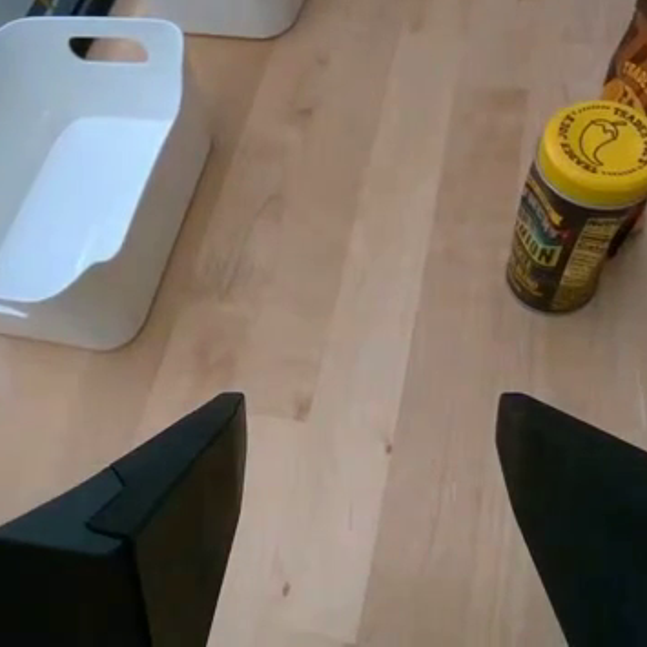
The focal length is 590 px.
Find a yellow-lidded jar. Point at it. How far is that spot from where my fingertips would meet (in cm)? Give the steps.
Where the fingertips would meet: at (371, 428), depth ≈ 11.0 cm
Yellow-lidded jar: at (596, 170), depth ≈ 23.0 cm
Ahead = object depth - fingertip depth = 23.0 - 11.0 = 12.0 cm
Right of the fingertips ≈ 10.0 cm
Down from the fingertips ≈ -8.0 cm
Distance = √(ahead² + right² + down²) = √(12.0² + 10.0² + (-8.0)²) = 17.5 cm
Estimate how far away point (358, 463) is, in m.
0.304
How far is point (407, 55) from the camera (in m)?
0.423
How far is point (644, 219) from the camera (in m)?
0.337
